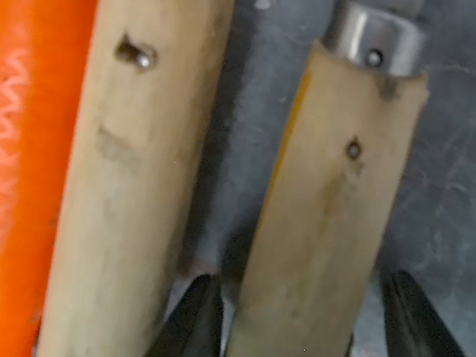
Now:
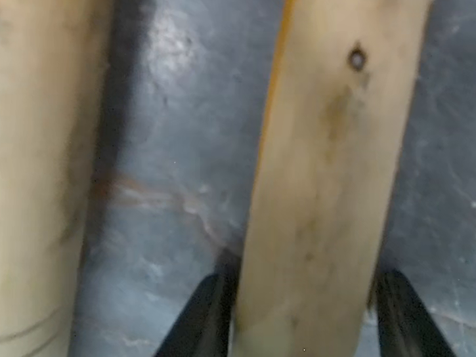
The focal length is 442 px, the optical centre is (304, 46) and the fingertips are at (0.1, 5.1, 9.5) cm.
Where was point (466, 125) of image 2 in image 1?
out of view
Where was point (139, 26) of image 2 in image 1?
[223, 136]
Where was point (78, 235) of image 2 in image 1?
[164, 316]
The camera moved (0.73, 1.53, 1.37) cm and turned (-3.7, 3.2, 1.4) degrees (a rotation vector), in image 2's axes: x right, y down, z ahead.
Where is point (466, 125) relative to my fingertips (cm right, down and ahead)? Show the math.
Same point in image 1: out of view, so can't triangulate
Depth by eye ≈ 8.2 cm
Right of the camera = (x − centre x) × depth ÷ focal length = (466 − 304) × 8.2 ÷ 442 = 3.0 cm
Down from the camera = (y − centre y) × depth ÷ focal length = (125 − 46) × 8.2 ÷ 442 = 1.5 cm
Offset = (right, down, depth) − fingertips = (3.0, 1.5, 8.2) − (0.1, 5.1, 9.5) = (2.9, -3.6, -1.3) cm
Would the fingertips close on that exact spot? no
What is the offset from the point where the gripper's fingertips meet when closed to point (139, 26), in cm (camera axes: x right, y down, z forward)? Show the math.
Same point in image 1: (223, 136)
Lens distortion: small, but non-square pixels can throw off triangulation
Depth by eye ≈ 7.7 cm
Right of the camera = (x − centre x) × depth ÷ focal length = (139 − 304) × 7.7 ÷ 442 = -2.9 cm
Down from the camera = (y − centre y) × depth ÷ focal length = (26 − 46) × 7.7 ÷ 442 = -0.3 cm
Offset = (right, down, depth) − fingertips = (-2.9, -0.3, 7.7) − (0.1, 5.1, 9.5) = (-3.0, -5.4, -1.8) cm
Would the fingertips close on that exact spot? no
